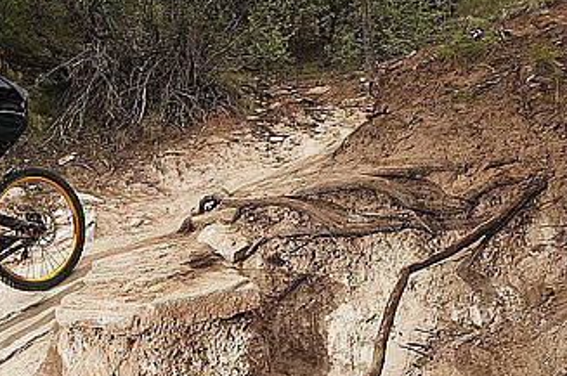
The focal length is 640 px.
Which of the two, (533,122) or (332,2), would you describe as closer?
(533,122)

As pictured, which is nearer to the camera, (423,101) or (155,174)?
(423,101)

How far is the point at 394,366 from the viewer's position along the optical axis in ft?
9.93

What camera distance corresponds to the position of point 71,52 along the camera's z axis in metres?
6.89

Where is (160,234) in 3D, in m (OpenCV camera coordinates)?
(-0.84, 0.32, 4.33)

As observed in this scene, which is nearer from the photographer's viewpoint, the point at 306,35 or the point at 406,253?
the point at 406,253

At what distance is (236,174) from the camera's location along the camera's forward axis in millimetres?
5844

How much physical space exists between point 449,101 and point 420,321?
2.12 metres

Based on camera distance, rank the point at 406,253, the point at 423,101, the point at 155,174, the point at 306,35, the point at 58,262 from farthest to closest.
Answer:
the point at 306,35 > the point at 155,174 > the point at 423,101 > the point at 58,262 > the point at 406,253

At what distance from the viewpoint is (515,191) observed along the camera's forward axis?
3.62 m

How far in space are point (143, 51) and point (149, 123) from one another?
888 mm

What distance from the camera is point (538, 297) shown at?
321cm

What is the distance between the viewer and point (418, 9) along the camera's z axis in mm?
7912

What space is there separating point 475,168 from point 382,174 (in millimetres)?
522

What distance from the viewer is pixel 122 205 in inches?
213

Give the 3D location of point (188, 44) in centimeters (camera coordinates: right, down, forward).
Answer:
(-106, -159, 712)

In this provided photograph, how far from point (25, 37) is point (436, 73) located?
12.8ft

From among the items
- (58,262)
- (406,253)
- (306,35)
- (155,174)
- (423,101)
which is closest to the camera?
(406,253)

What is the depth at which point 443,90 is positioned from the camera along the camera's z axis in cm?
503

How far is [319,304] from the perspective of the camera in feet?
11.3

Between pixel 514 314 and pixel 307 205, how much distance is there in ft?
3.98

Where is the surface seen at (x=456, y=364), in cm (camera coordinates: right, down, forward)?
(76, 78, 293)

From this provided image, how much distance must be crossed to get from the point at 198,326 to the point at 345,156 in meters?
2.10
